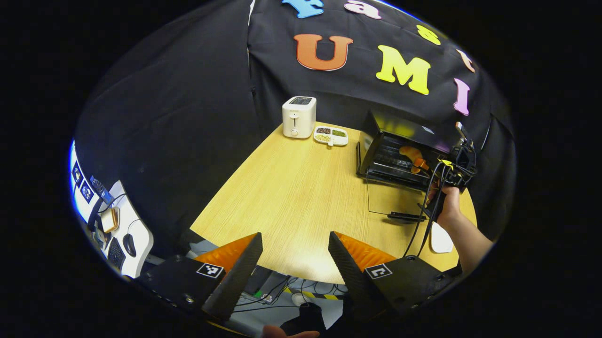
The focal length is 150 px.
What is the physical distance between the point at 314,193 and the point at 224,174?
0.647 m

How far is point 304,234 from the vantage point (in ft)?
1.076

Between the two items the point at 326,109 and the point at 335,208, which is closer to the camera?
the point at 335,208

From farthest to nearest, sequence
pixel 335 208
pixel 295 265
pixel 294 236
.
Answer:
pixel 335 208, pixel 294 236, pixel 295 265

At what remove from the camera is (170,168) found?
1.627ft

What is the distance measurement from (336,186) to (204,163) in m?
0.661

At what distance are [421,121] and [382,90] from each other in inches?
12.78

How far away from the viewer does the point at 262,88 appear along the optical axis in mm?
761

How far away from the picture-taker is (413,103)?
1.924 ft

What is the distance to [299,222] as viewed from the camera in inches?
13.78

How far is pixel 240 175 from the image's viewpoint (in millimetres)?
455

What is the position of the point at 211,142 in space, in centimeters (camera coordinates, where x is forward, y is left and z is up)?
(67.0, 45.3, 17.6)

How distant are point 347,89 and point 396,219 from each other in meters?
0.749

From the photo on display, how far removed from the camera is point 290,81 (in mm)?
711

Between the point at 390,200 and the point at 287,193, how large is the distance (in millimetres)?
325

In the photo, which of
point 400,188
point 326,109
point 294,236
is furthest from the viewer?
point 326,109

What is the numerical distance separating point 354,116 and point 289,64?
512mm

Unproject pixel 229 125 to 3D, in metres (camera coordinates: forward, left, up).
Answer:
(0.722, 0.384, 0.294)

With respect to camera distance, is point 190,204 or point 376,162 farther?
point 190,204

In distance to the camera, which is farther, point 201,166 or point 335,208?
point 201,166

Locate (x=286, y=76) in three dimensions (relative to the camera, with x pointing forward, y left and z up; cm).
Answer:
(68.9, 7.6, 62.2)

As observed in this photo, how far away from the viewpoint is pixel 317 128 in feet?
2.228

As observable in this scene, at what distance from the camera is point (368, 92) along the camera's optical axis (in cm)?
65.0
